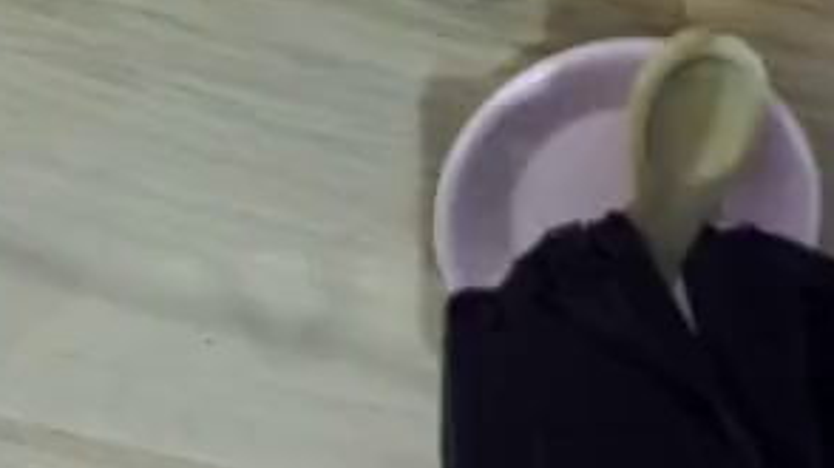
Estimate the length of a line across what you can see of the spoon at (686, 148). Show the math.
True span ≈ 2.3 cm
Edge pixels: (631, 116), (731, 174)
Span in the image = sqrt((731 - 631)^2 + (174 - 116)^2) = 116 px
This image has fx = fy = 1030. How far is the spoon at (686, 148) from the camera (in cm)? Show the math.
Distance = focal length * true span / span in the image = 1030 * 2.3 / 116 = 20.4 cm
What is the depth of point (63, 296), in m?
0.234
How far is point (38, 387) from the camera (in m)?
0.244
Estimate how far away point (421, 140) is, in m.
0.219
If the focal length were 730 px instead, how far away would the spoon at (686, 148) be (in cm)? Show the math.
Distance = focal length * true span / span in the image = 730 * 2.3 / 116 = 14.5 cm
